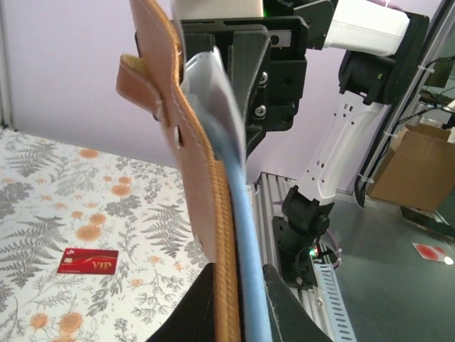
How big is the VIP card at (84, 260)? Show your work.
Real span ≈ 8.7 cm
Endpoints: (60, 260), (116, 262)
Span in pixels = √((116 - 60)² + (262 - 260)²) = 56 px
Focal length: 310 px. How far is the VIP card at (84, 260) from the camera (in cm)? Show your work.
Depth = focal length × real span / span in pixels = 310 × 8.7 / 56 = 48.2 cm
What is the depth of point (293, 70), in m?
0.190
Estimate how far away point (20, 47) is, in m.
0.752
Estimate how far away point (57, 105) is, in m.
0.821
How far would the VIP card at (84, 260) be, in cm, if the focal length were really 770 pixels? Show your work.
Depth = focal length × real span / span in pixels = 770 × 8.7 / 56 = 119.6 cm
